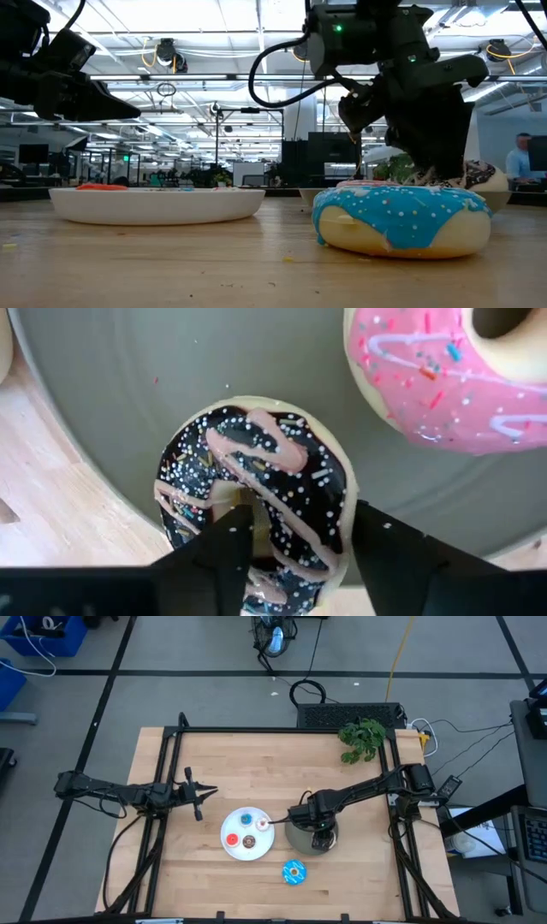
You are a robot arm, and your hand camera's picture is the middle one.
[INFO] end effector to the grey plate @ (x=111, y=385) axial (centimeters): 1.9
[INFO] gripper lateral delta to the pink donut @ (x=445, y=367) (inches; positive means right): +1.1
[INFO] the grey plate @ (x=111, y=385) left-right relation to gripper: left
